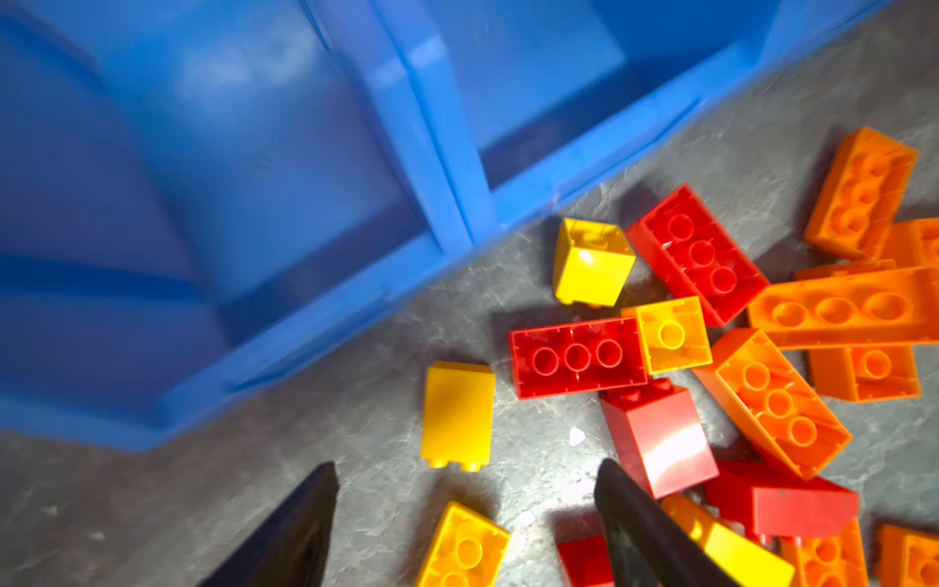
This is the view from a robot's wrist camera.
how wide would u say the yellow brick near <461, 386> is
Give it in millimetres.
Maybe 32 millimetres.
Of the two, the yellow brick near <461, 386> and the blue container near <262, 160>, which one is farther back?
The more distant is the blue container.
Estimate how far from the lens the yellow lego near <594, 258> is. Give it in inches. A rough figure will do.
Somewhere near 6 inches.
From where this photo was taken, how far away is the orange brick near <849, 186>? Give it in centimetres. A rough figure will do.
It's roughly 18 centimetres from the lens.
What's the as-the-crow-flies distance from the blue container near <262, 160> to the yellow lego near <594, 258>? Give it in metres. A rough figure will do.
Best guess: 0.19 metres.
